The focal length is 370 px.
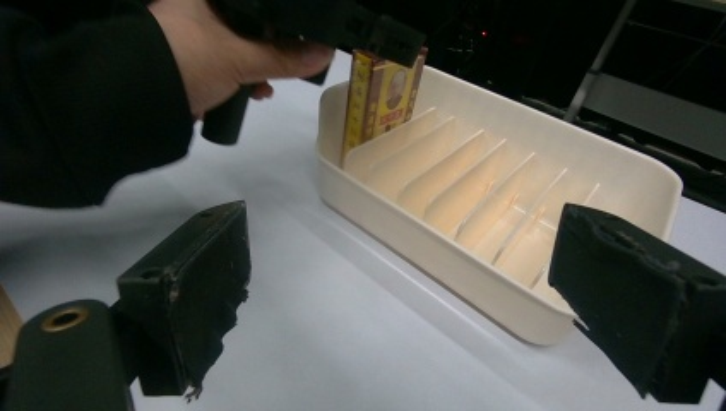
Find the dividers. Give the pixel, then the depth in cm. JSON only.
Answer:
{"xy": [454, 184], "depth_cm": 26.5}

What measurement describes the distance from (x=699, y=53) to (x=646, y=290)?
1.86m

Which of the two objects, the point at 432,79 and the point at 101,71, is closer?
the point at 101,71

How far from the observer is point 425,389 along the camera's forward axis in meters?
0.21

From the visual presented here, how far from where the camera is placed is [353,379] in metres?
0.21

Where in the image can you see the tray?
(480, 257)

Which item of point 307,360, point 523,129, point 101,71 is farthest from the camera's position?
point 523,129

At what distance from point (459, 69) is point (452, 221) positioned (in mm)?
1860

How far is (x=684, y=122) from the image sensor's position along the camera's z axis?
1421 mm

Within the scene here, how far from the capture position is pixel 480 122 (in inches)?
13.04

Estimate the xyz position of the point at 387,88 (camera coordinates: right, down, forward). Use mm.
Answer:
(19, -88, 280)

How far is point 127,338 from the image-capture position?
0.06 metres

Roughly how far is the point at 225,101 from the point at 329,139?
9.5 centimetres

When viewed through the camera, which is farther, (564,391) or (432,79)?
(432,79)

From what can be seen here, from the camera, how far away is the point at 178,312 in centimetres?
6.2

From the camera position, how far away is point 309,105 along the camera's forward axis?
1.511ft

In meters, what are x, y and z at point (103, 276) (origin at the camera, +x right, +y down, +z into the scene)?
(-0.172, 0.047, 0.245)

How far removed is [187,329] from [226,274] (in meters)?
0.01

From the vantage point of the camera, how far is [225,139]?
25.5 centimetres
